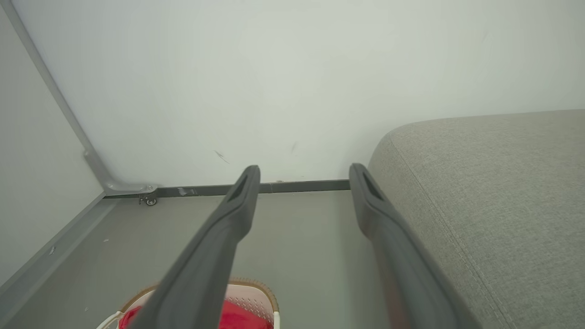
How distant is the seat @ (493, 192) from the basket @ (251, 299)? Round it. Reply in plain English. approx 44 cm
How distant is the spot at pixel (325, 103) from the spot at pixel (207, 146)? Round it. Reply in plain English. approx 43 cm
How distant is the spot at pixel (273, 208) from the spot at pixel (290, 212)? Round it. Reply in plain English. approx 7 cm
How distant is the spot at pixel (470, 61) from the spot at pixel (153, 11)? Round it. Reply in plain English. approx 82 cm
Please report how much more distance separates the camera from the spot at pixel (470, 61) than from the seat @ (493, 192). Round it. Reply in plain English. Around 29 cm, I think.
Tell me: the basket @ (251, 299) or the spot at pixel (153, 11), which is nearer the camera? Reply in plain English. I'd say the basket @ (251, 299).
